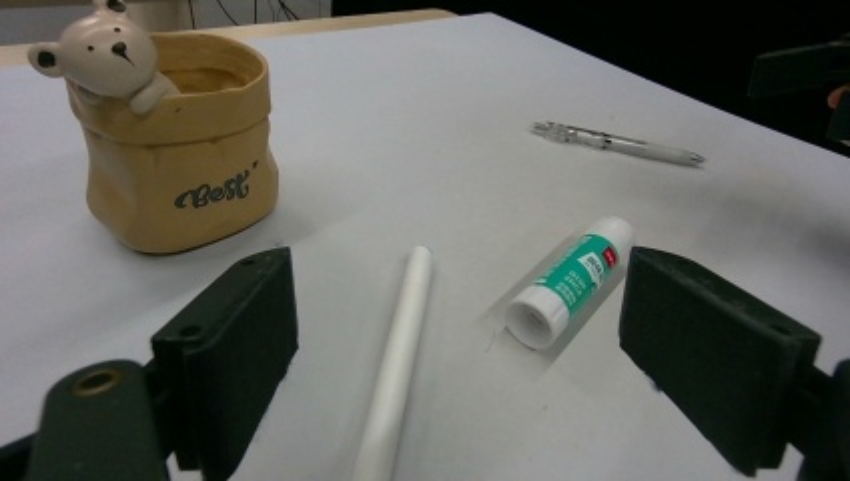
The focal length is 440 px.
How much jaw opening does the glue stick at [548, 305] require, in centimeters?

2.2 centimeters

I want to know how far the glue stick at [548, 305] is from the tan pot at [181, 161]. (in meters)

0.164 meters

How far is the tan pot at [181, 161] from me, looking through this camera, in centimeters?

17.6 centimeters

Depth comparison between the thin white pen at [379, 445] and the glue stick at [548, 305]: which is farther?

the glue stick

